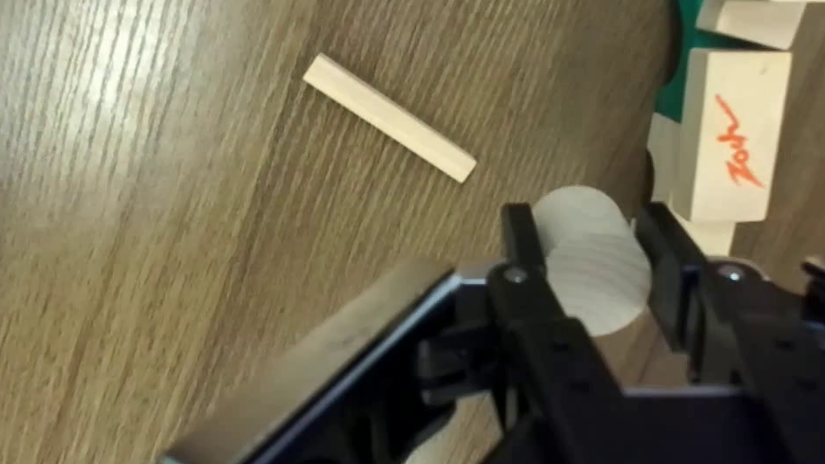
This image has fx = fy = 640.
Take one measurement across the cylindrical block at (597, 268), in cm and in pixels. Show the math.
True span ≈ 4.3 cm
Edges: (556, 189), (627, 326)
Apparent span = √((627 - 556)² + (326 - 189)²) = 154 px
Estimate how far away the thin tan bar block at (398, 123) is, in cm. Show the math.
True span ≈ 7.1 cm
Edges: (309, 64), (471, 172)
Apparent span = √((471 - 309)² + (172 - 64)²) = 195 px
Distance = focal length × true span / apparent span = 640 × 7.1 / 195 = 23.3 cm
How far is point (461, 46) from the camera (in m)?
0.247
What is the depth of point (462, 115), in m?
0.255
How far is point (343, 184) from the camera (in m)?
0.255
